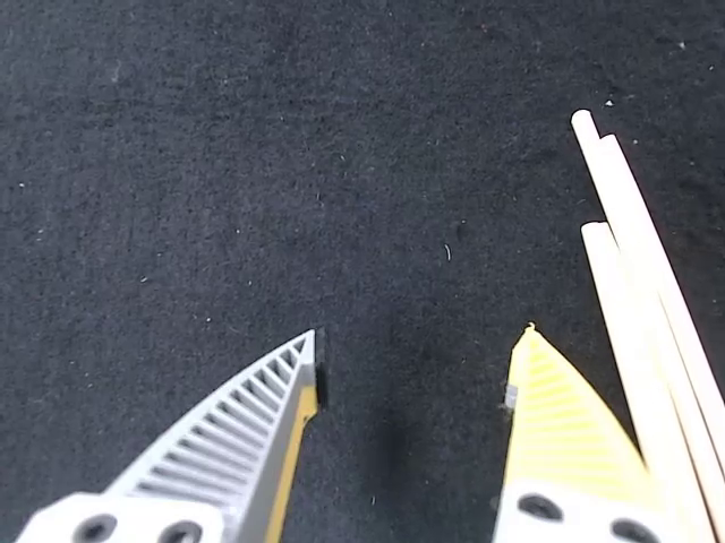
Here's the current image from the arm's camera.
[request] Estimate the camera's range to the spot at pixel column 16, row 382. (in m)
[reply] Around 0.159 m
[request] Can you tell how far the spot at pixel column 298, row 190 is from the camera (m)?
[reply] Around 0.171 m
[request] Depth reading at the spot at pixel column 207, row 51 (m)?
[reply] Around 0.192 m
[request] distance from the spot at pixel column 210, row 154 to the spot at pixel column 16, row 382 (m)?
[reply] Around 0.095 m
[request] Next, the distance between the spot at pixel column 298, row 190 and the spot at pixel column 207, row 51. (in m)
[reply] Around 0.069 m
